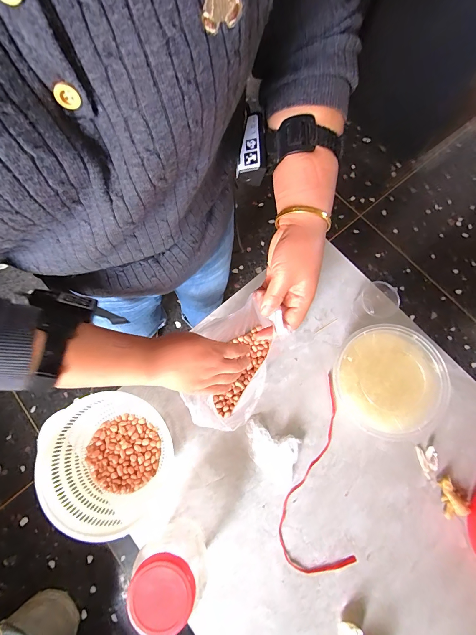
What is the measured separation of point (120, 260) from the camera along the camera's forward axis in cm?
28.8

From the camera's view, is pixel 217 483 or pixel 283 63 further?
pixel 217 483

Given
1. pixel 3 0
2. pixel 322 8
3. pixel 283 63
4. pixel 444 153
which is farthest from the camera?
pixel 444 153

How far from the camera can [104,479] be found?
52.3 centimetres

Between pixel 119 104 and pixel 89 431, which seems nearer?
pixel 119 104

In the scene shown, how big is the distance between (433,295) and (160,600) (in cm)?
128.9

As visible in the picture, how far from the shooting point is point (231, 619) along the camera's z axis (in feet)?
1.565

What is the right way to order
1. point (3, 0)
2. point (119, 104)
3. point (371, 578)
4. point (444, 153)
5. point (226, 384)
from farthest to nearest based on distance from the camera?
point (444, 153) > point (371, 578) > point (226, 384) > point (119, 104) > point (3, 0)

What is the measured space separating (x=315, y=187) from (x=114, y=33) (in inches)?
8.19

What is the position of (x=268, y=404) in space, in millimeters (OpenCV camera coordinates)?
(60, 171, 570)

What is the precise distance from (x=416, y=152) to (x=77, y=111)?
153.6 cm

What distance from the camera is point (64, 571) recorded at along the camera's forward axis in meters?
0.964

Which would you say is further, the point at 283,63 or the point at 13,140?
the point at 283,63

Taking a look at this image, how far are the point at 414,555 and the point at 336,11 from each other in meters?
0.758

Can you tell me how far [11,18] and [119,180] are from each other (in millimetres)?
82

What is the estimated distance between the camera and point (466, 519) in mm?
507

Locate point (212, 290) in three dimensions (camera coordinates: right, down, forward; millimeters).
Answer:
(-58, -63, 668)

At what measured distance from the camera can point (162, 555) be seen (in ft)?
1.297

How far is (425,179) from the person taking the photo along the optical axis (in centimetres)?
128.9

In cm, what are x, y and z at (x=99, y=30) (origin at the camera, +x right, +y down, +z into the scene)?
(-6.8, -14.1, 14.2)

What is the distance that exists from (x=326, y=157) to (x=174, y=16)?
0.197 m

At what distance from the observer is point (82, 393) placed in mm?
1119

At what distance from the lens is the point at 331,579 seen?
19.43 inches
